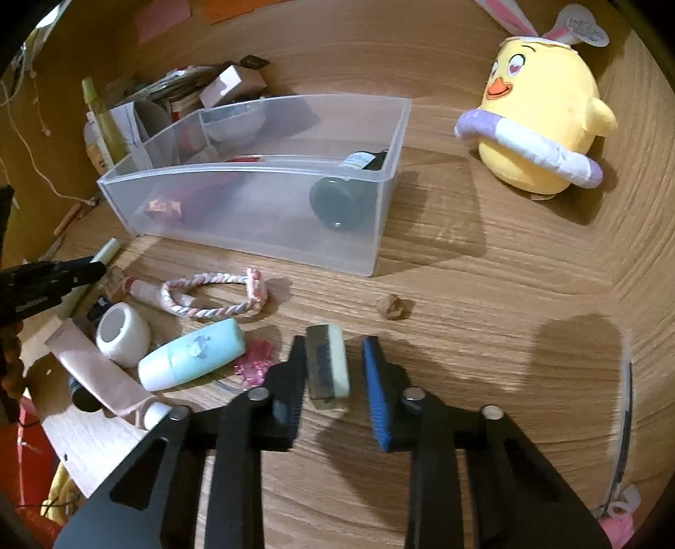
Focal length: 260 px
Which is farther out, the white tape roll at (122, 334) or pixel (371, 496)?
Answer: the white tape roll at (122, 334)
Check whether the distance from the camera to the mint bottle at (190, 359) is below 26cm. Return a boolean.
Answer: true
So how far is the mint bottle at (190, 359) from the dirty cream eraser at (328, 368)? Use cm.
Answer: about 7.4cm
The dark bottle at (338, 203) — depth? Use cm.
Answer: about 11.9cm
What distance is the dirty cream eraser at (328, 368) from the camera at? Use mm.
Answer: about 101mm
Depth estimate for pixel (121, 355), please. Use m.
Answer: about 0.117m
